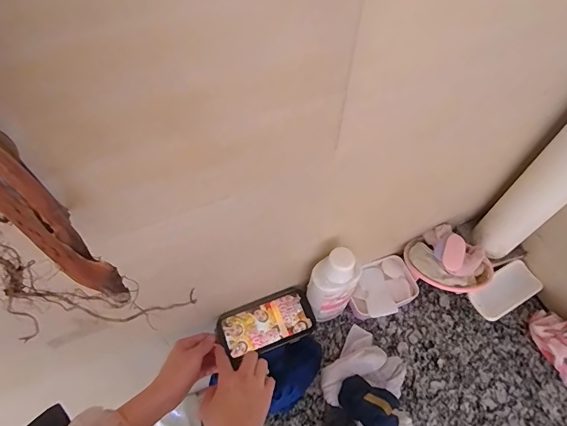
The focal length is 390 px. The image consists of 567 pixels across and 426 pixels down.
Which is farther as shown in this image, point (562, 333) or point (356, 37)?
point (562, 333)

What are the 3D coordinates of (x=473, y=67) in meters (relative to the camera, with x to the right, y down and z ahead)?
(0.189, -0.145, 0.386)

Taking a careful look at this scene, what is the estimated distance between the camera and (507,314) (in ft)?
2.37

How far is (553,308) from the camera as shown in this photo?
0.70 m

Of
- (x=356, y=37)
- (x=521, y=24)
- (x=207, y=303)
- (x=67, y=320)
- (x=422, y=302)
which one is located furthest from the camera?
(x=422, y=302)

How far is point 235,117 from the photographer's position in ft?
0.98

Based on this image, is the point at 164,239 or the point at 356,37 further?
the point at 164,239

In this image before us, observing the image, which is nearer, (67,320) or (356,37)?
(356,37)

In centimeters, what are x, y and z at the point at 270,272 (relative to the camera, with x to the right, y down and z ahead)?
(-2.0, 9.0, 59.0)

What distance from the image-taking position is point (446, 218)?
0.69 meters

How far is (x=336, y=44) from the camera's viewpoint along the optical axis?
27.9 cm

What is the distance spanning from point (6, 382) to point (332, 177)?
523 mm

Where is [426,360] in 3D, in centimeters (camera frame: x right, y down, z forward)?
(25.1, 25.8, 67.6)

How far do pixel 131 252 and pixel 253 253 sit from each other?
0.554 ft

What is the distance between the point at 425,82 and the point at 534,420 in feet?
1.96

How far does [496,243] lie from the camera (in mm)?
686

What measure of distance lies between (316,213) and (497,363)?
0.46m

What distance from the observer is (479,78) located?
40.3 cm

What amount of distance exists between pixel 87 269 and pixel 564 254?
0.76m

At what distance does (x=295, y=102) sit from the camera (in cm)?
31.1

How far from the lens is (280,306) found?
65.1 centimetres

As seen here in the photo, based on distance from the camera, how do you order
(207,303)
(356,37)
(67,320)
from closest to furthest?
(356,37) → (67,320) → (207,303)

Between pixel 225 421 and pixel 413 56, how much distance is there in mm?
469
